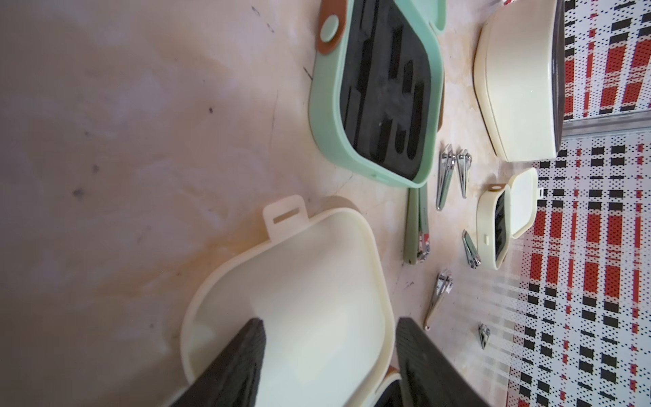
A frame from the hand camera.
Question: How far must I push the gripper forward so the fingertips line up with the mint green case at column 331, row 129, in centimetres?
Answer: Roughly 4.7 centimetres.

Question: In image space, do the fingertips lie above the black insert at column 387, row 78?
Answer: No.

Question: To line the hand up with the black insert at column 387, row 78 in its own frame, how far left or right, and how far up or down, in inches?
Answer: 1.5 inches to the right and 3.5 inches up.

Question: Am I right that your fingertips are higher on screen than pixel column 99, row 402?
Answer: Yes.

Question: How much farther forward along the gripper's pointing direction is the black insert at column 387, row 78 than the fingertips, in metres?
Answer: Roughly 0.099 metres.

